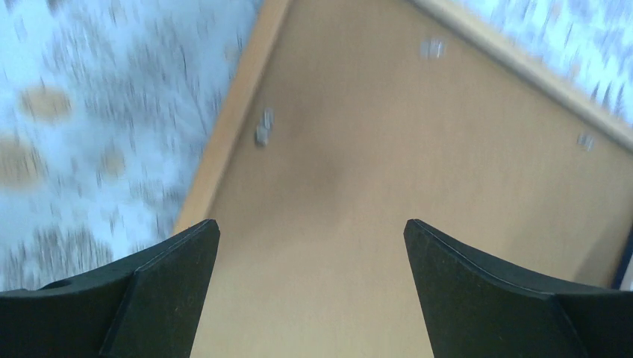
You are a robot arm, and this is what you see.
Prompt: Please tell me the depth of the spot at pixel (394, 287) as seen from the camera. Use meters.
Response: 0.259m

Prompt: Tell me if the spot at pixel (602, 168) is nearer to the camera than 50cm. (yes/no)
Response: yes

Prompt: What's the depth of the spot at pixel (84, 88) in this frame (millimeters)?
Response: 182mm

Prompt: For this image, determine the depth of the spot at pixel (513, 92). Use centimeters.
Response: 27.8cm

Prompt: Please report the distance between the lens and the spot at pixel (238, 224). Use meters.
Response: 0.216m

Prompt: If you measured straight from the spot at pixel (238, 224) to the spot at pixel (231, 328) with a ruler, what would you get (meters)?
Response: 0.074m

